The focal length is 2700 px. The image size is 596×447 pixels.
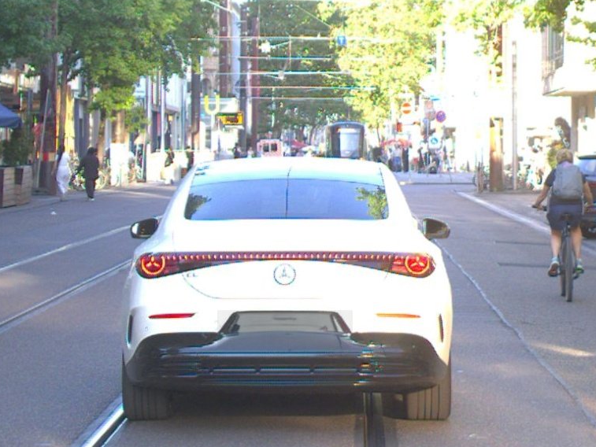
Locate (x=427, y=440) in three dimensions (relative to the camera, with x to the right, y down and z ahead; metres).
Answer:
(0.69, 1.14, 14.24)

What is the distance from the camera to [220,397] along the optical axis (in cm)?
1417

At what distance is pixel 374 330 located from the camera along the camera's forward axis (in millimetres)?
13830

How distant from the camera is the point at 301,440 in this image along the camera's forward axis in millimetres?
14159

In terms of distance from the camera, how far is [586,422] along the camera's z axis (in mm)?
15282

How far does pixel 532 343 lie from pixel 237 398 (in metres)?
7.68

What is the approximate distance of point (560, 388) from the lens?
691 inches

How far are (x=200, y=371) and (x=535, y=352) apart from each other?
707 cm

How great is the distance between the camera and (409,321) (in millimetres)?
13854

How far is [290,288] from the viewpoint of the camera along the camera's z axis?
1385 cm

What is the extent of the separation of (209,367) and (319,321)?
0.61 m

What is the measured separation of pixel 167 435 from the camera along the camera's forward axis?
1460cm

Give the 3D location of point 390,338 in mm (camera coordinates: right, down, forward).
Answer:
(475, 582, 13836)

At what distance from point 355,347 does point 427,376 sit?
1.41ft

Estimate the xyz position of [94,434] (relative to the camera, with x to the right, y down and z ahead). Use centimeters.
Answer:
(-110, 113, 1457)

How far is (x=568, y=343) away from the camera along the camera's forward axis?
21.6 m
